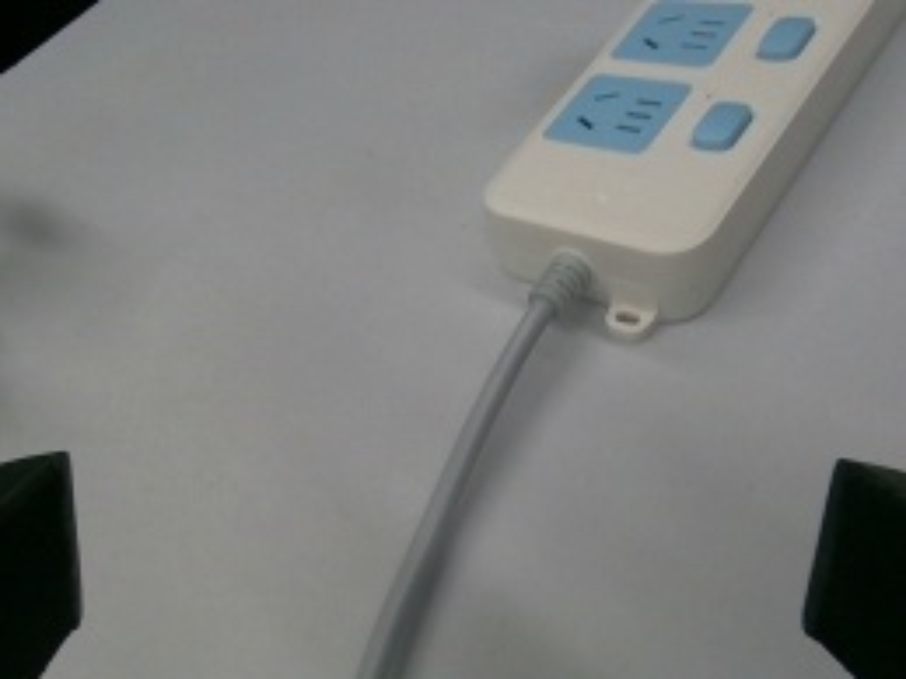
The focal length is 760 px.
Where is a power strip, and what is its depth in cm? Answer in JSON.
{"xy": [645, 180], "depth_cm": 21.3}
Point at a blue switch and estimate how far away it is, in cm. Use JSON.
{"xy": [788, 36], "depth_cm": 22.5}
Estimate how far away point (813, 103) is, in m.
0.218
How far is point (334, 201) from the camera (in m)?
0.305
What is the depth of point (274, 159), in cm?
33.8
